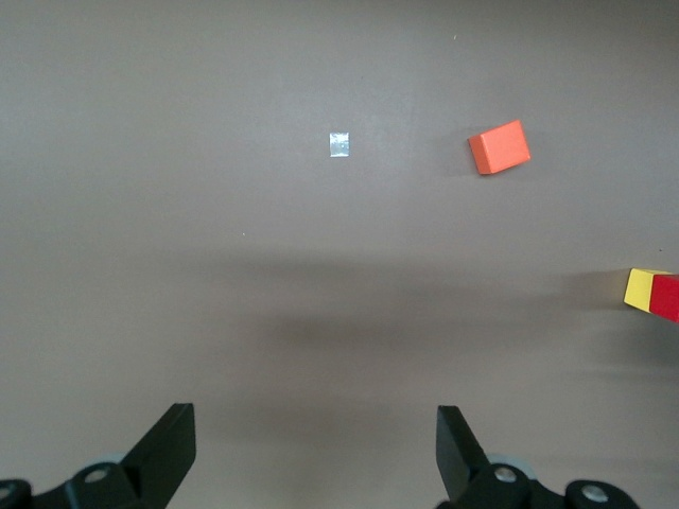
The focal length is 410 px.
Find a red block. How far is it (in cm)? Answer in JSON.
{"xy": [663, 306], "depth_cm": 49.1}
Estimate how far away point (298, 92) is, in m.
0.521
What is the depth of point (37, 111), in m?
0.528
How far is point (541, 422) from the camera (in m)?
0.599
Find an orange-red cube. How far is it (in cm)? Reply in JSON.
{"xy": [501, 147], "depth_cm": 48.6}
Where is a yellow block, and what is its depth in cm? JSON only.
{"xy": [640, 283], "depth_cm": 53.7}
